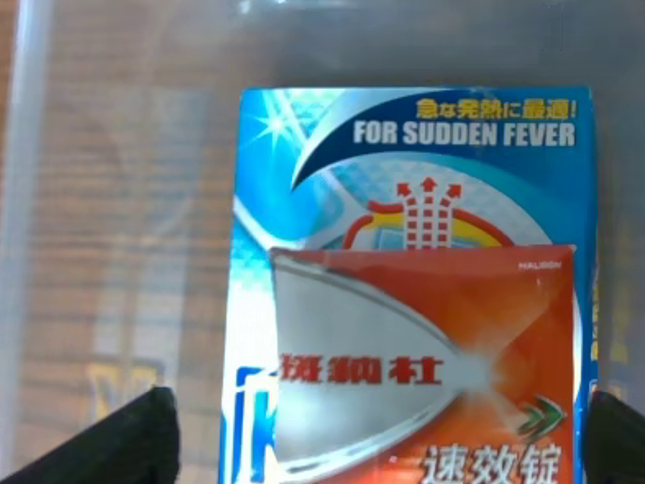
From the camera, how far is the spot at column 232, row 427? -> 5.8 in
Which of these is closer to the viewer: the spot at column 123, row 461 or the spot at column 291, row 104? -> the spot at column 123, row 461
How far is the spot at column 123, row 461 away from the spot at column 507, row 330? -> 3.7 in
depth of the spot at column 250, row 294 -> 5.9 in
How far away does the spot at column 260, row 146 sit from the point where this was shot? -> 6.1 in
